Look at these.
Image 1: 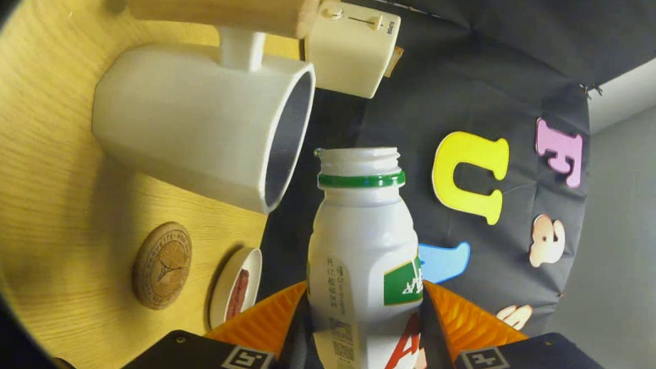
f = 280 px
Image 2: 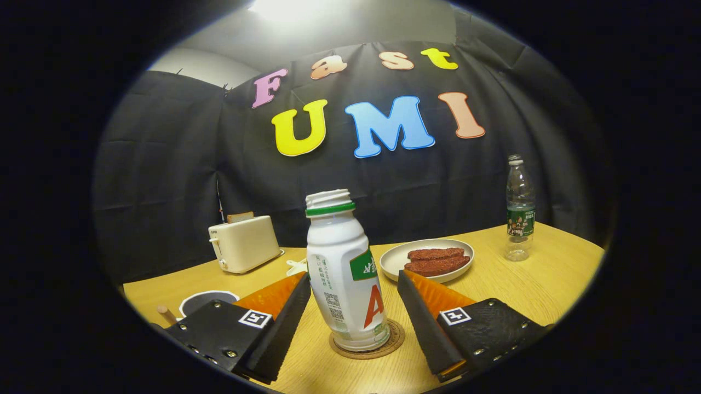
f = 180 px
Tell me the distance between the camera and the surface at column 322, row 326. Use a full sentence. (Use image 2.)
Looking through the camera, the surface at column 322, row 326 is about 170 mm away.
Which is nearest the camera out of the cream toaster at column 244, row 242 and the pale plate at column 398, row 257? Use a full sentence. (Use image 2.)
In the depth comparison of the cream toaster at column 244, row 242 and the pale plate at column 398, row 257, the closer one is the pale plate.
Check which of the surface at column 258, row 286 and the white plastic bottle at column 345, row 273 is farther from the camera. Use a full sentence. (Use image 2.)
Between the surface at column 258, row 286 and the white plastic bottle at column 345, row 273, the greater distance from the camera belongs to the surface at column 258, row 286.
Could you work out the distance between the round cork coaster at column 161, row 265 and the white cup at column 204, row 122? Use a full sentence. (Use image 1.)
The distance separating the round cork coaster at column 161, row 265 and the white cup at column 204, row 122 is roughly 169 mm.
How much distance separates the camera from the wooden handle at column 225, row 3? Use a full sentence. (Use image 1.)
From where the picture was taken, the wooden handle at column 225, row 3 is about 65 mm away.
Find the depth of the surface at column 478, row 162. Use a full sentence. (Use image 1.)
The surface at column 478, row 162 lies at roughly 697 mm from the camera.
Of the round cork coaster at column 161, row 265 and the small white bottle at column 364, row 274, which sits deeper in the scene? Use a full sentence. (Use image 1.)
Comparing how far the round cork coaster at column 161, row 265 and the small white bottle at column 364, row 274 are from the camera, the farther is the round cork coaster.
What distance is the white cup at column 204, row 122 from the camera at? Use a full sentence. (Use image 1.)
Measured from the camera, the white cup at column 204, row 122 is 94 mm away.
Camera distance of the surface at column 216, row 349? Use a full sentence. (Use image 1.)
The distance between the lens and the surface at column 216, row 349 is 71 mm.
